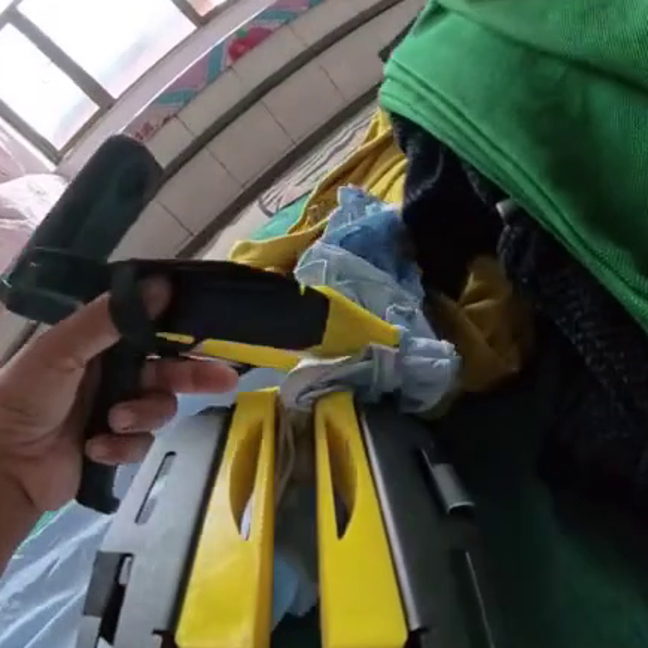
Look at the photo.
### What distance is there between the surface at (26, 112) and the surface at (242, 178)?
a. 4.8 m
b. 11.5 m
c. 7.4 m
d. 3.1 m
d.

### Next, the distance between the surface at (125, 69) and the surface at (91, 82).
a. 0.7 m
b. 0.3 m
b.

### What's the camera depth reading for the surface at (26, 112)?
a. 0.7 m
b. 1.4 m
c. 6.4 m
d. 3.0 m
d.

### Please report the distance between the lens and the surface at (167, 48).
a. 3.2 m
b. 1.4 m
a.

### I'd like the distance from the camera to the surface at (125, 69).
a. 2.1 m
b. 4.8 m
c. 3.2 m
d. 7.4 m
c.

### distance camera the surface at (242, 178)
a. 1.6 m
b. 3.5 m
a.

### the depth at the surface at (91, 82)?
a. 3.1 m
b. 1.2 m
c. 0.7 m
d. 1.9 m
a.

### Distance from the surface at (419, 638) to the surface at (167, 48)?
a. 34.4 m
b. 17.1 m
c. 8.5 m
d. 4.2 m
d.

